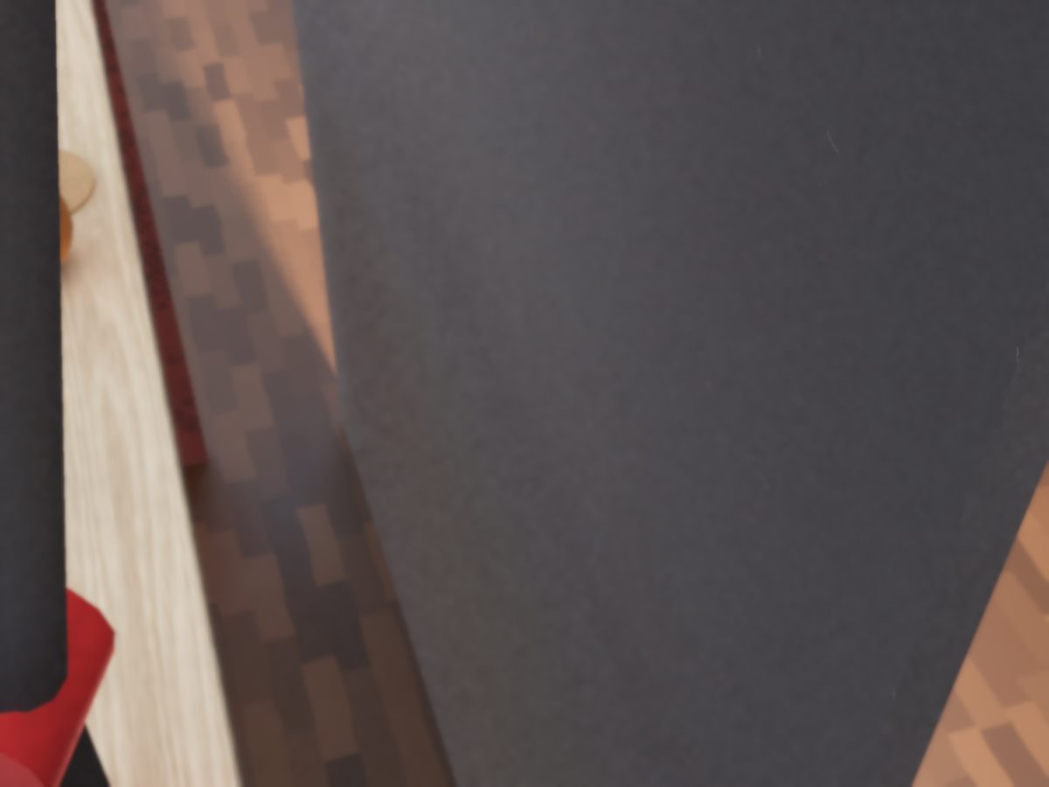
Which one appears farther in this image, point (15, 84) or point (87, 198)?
point (87, 198)

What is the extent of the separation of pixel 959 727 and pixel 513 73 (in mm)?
1107

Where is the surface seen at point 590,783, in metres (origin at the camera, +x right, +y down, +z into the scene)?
(0.039, 0.229, 0.793)

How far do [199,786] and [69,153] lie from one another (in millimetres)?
532

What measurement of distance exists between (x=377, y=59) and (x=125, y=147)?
0.537 metres

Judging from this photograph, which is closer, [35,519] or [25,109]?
[25,109]

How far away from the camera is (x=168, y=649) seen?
0.678 metres

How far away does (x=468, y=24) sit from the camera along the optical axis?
0.693 m

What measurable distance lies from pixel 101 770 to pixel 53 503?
16.9 cm

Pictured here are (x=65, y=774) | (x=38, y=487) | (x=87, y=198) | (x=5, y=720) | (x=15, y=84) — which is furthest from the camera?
(x=87, y=198)

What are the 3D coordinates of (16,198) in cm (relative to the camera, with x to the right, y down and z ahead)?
(-10.7, -4.1, 28.5)

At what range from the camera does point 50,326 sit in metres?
0.323

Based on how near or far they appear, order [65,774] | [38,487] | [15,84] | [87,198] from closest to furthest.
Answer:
[15,84]
[38,487]
[65,774]
[87,198]

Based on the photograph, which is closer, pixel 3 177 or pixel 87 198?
pixel 3 177

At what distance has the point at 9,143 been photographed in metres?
0.273

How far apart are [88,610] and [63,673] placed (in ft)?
0.094

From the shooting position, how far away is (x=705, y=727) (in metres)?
0.558

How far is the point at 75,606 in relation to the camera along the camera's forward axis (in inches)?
18.01

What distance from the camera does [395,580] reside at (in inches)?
62.27

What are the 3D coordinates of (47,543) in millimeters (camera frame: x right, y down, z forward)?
(-133, 42, 377)

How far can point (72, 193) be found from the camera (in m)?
0.942

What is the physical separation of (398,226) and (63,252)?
266 mm

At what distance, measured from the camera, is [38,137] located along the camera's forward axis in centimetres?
28.0
